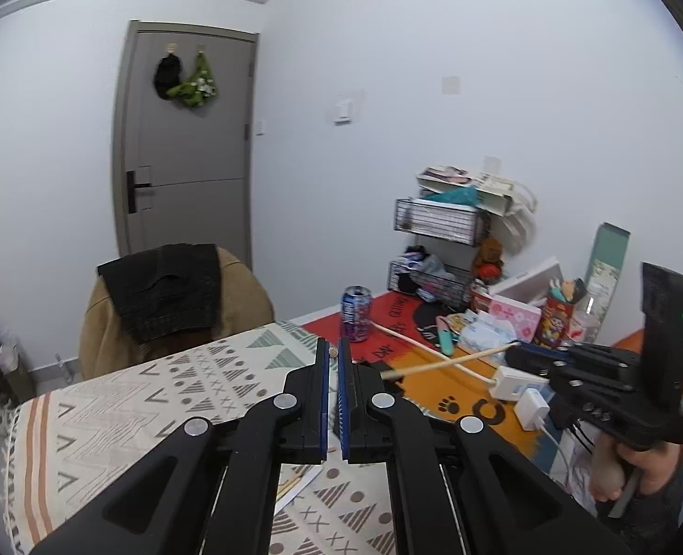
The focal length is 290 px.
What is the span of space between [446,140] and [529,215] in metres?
0.350

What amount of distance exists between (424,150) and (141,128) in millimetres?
1440

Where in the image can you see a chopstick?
(451, 362)

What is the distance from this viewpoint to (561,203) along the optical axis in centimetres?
58.7

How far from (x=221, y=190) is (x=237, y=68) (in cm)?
82.4

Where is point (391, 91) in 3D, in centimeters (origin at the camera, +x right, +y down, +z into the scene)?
(18.9, -67.9, 88.1)

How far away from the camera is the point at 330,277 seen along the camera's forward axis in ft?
4.458

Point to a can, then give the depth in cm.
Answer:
[356, 317], 59.5 cm

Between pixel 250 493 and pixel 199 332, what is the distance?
25.08 inches

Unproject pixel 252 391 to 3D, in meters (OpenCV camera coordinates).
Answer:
(-0.148, 0.193, 0.439)

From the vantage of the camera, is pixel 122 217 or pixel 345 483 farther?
pixel 122 217

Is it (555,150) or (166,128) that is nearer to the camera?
(555,150)

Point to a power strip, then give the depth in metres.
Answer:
[514, 385], 0.400 metres

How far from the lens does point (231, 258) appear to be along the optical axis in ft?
2.329

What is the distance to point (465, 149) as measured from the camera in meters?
0.762

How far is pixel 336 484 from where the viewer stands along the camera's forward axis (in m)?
0.293

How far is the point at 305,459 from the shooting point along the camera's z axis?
6.5cm

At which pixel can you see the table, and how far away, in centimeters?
(144, 408), 34.9 centimeters

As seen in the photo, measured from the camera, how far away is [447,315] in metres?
0.759

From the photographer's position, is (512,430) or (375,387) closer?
(375,387)

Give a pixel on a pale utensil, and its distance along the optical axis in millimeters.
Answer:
(303,483), 289 millimeters

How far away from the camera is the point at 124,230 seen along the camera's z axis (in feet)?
4.071
